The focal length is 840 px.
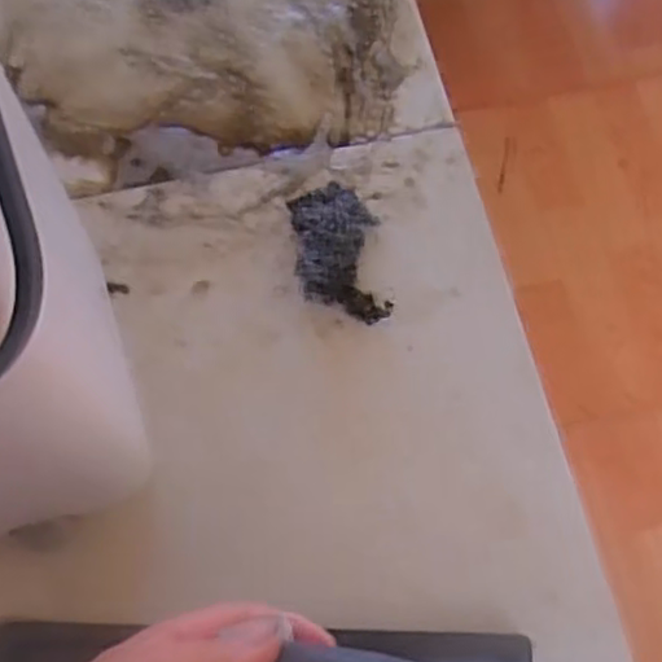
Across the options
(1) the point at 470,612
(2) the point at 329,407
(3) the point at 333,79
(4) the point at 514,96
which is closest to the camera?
(1) the point at 470,612

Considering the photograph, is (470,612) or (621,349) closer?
(470,612)

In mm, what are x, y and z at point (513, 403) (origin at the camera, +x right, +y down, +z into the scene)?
(125, 50, 572)

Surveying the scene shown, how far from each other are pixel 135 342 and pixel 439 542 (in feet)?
0.810

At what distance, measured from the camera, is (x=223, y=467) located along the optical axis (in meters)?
0.570

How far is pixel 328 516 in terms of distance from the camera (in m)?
0.566

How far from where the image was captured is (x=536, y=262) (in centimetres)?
137.7

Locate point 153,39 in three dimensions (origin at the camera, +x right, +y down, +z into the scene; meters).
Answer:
(-0.142, -0.233, 0.674)

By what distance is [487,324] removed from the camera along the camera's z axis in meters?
0.597

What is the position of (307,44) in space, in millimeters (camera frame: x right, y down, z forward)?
(-19, -231, 680)

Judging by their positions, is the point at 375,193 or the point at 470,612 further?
the point at 375,193

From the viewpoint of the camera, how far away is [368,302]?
59.0 cm

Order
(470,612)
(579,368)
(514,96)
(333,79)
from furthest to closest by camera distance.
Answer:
(514,96), (579,368), (333,79), (470,612)

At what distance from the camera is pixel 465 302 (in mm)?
605

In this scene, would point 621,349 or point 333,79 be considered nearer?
point 333,79

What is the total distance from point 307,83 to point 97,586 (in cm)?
40.5

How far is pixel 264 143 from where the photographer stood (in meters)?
0.649

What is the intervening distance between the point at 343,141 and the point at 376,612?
13.66 inches

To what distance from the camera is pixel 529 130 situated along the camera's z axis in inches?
56.48

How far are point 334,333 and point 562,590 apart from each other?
229mm

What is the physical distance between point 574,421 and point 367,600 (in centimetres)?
86.1

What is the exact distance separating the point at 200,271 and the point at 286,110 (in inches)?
5.97

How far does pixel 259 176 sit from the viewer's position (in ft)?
2.086
